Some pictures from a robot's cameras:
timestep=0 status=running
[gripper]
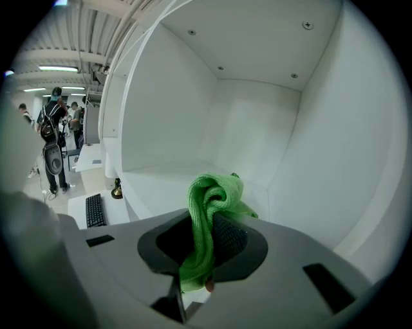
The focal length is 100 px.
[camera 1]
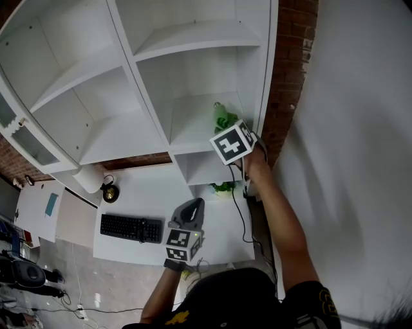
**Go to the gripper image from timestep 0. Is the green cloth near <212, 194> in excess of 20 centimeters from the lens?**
No.

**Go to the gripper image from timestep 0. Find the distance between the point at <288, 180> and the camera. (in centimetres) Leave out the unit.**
13.9

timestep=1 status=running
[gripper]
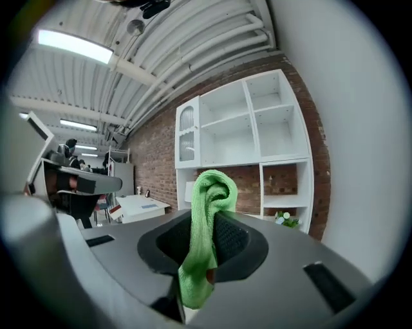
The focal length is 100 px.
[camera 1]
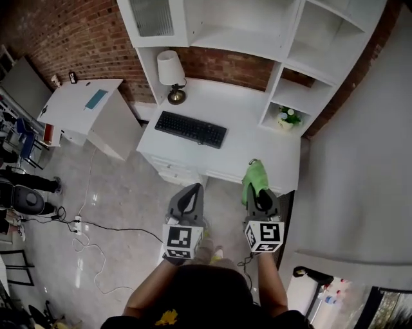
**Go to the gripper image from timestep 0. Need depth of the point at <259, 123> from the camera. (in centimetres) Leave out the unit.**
23.8

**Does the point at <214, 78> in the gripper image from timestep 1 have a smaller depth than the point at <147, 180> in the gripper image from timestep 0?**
No.

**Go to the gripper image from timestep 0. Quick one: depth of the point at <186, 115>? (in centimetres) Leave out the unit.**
23.4

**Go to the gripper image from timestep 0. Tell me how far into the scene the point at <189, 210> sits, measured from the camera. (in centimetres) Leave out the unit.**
9.0

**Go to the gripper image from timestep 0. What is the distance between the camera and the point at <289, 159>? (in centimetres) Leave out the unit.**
16.7

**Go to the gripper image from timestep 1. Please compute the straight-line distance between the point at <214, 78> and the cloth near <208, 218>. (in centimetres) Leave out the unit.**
158.4

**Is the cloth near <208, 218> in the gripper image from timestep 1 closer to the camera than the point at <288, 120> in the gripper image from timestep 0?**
Yes.

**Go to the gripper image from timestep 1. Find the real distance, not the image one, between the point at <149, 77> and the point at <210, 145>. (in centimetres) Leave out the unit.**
166.6

